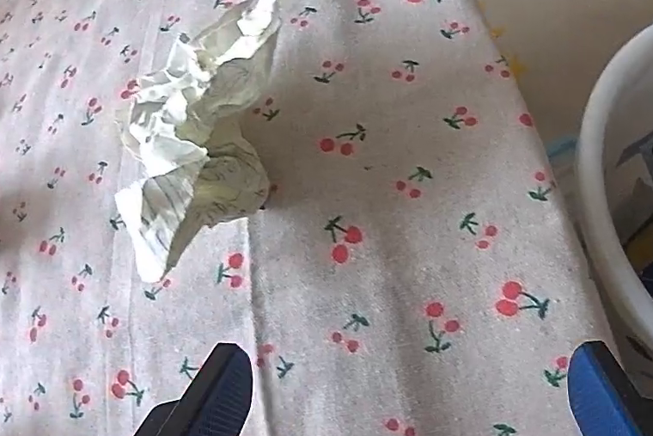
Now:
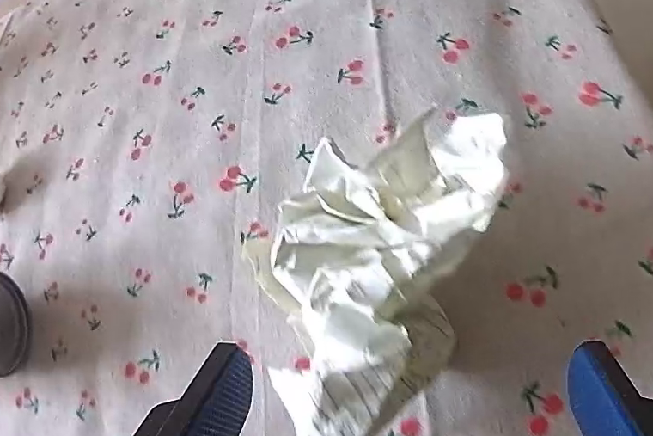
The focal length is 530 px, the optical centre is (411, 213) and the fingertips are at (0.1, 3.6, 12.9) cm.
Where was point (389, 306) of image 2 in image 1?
[189, 127]
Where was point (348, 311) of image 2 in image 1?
[164, 138]
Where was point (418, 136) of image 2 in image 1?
[235, 17]
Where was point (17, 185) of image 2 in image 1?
out of view
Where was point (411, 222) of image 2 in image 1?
[210, 68]
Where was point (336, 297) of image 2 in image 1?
[157, 128]
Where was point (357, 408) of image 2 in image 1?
[169, 214]
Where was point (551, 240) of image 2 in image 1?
[363, 104]
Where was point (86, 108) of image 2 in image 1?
[31, 57]
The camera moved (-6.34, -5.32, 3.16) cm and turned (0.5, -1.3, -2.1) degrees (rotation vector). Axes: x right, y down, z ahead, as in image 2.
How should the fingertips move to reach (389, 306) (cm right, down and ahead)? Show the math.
Same point in image 1: (189, 127)
Lens distortion: too large to triangulate
Depth by eye ~ 13.2 cm
Right of the camera = (x - centre x) * depth / focal length = (389 - 411) * 13.2 / 530 = -0.5 cm
Down from the camera = (y - centre y) * depth / focal length = (306 - 213) * 13.2 / 530 = 2.3 cm
From the fingertips = (right, down, depth) - fingertips = (-0.5, 2.3, 13.2) - (0.1, 3.6, 12.9) = (-0.6, -1.3, 0.3) cm
Would closing now pinch that exact spot? maybe
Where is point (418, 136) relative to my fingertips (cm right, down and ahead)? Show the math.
Same point in image 1: (235, 17)
Lens distortion: too large to triangulate
Depth by eye ~ 14.9 cm
Right of the camera = (x - centre x) * depth / focal length = (418 - 411) * 14.9 / 530 = 0.2 cm
Down from the camera = (y - centre y) * depth / focal length = (136 - 213) * 14.9 / 530 = -2.2 cm
From the fingertips = (right, down, depth) - fingertips = (0.2, -2.2, 14.9) - (0.1, 3.6, 12.9) = (0.1, -5.8, 2.0) cm
Would closing now pinch that exact spot? no
